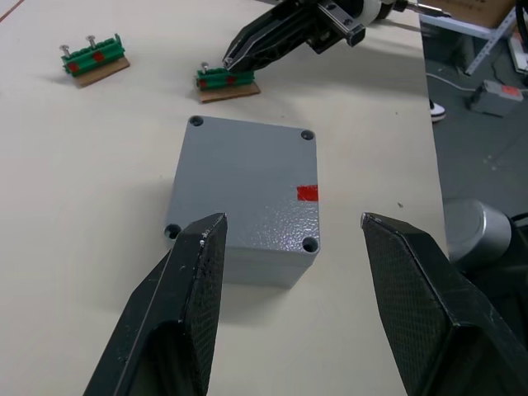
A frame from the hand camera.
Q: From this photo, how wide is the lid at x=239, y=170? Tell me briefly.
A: The lid at x=239, y=170 is roughly 0.071m across.
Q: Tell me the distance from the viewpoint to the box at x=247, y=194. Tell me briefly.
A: The z-distance from the camera to the box at x=247, y=194 is 0.160m.
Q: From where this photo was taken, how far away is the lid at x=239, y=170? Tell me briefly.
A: The distance between the lens and the lid at x=239, y=170 is 0.166m.
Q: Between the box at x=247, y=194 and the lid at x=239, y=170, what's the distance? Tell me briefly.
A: The lid at x=239, y=170 lies at a distance from the box at x=247, y=194 of about 0.014m.
